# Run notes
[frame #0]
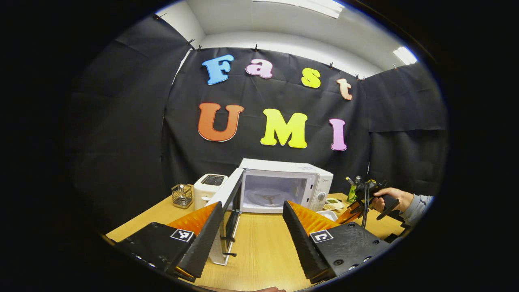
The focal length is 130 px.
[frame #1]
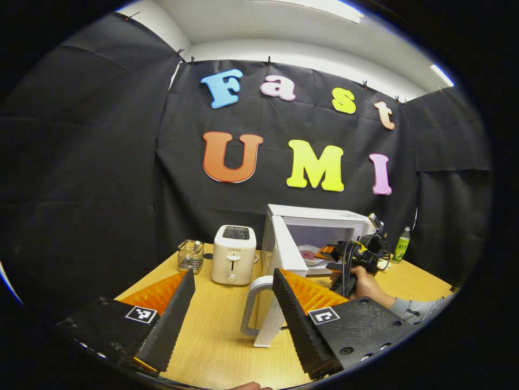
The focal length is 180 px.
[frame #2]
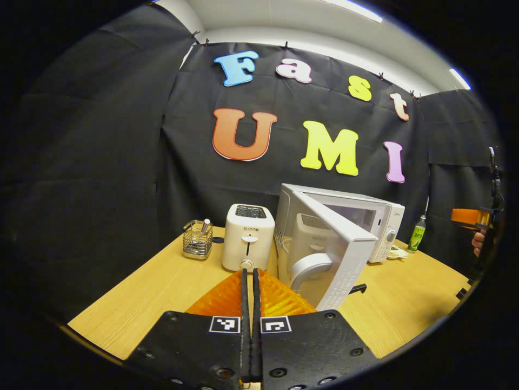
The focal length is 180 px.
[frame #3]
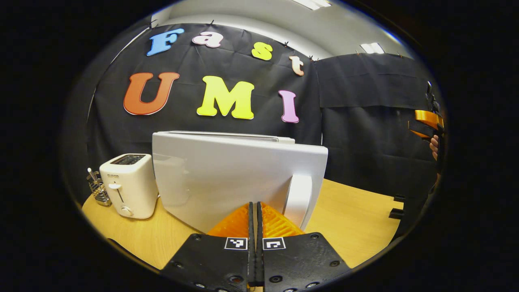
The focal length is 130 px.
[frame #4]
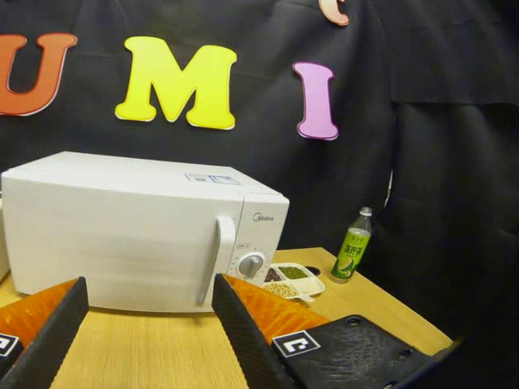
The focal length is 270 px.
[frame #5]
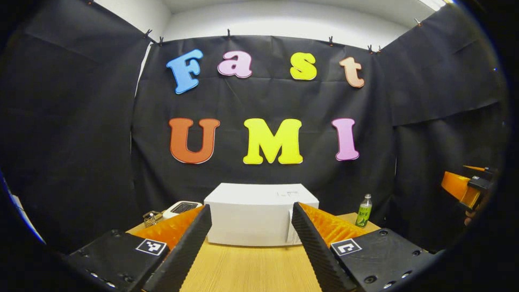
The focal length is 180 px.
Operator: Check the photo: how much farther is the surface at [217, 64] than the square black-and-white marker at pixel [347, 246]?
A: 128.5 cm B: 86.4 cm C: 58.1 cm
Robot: B
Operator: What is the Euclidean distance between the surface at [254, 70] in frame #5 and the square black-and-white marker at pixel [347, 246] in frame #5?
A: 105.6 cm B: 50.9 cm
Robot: A
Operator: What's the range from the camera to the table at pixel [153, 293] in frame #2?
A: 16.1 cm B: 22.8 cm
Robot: B
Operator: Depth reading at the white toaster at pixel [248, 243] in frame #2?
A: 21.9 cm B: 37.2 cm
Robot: B
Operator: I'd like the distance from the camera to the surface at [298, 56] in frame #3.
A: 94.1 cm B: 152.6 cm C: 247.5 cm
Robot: A
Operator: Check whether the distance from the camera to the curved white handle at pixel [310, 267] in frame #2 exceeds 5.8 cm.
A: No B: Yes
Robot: B
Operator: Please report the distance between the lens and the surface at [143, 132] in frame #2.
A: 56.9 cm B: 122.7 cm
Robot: A
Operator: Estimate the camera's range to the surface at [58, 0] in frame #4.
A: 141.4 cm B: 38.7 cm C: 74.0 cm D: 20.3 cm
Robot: B
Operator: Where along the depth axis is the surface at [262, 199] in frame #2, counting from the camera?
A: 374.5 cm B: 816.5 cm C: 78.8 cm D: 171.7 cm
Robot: C
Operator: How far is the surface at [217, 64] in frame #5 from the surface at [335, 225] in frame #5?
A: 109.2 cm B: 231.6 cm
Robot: A
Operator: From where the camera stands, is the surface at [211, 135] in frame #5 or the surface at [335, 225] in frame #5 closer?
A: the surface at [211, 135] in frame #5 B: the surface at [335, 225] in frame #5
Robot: B
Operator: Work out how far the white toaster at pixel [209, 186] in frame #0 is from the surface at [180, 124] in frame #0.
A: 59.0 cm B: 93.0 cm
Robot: A
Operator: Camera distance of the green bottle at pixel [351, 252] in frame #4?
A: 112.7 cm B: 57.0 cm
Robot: B
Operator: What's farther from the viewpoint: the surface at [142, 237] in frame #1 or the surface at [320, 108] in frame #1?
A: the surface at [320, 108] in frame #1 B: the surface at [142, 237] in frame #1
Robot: A
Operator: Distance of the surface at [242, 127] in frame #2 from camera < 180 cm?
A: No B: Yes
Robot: B
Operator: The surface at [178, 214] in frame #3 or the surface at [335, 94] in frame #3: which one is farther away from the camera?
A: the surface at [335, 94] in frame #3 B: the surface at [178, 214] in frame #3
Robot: A
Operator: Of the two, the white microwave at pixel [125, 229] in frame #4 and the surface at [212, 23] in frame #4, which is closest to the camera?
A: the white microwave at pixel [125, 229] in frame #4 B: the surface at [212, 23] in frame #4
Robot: A
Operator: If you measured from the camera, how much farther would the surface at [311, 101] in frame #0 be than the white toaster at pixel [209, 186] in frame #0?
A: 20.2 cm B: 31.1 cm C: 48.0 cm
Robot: C
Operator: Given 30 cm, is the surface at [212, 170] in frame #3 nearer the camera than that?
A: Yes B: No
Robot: A
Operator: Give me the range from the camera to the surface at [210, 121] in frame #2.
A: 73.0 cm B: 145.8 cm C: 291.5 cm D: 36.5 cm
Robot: A
